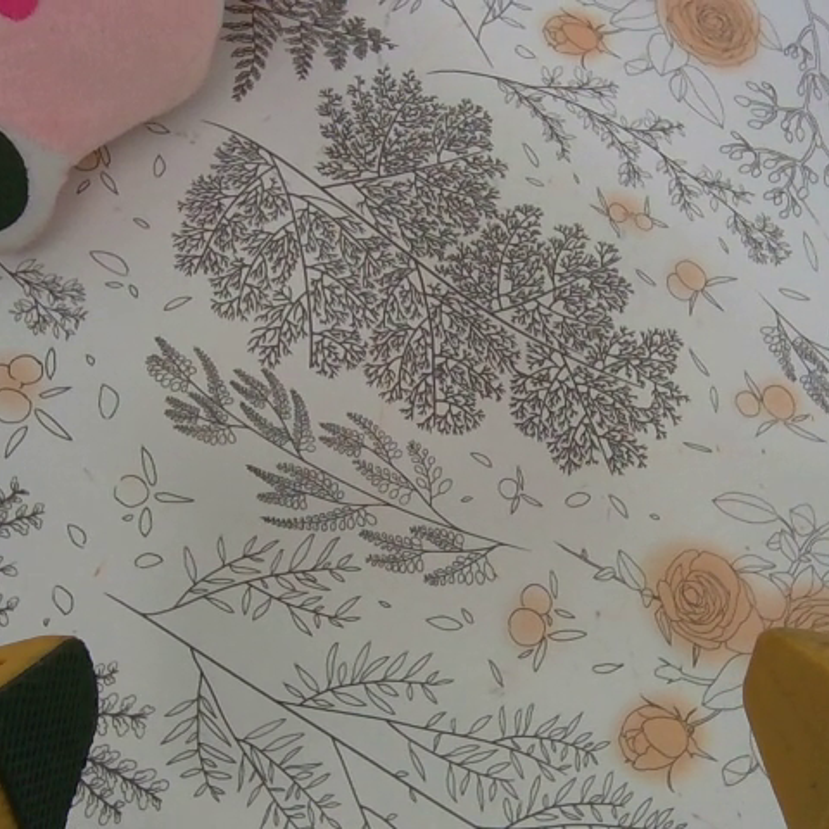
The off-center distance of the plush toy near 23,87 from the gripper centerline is 0.08 m to the left.
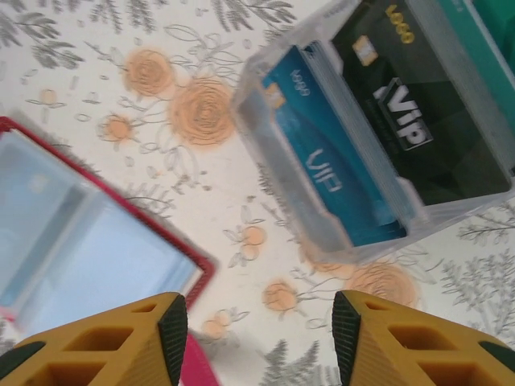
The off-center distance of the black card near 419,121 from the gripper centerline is 0.07 m to the right.
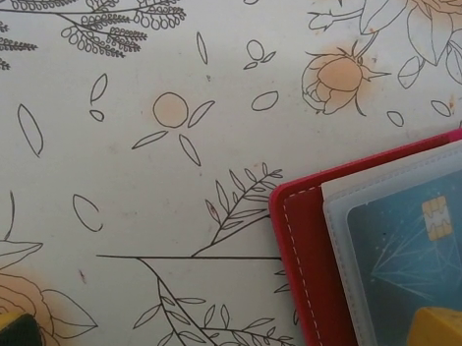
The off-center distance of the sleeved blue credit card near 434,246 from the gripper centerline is 0.06 m to the right.
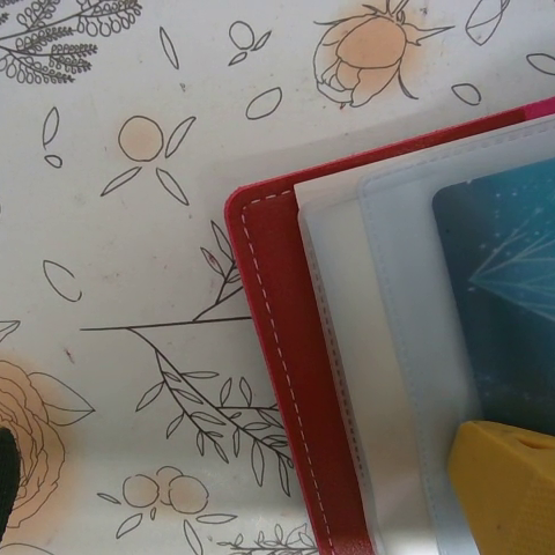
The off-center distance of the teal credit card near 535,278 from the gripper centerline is 0.06 m to the right.
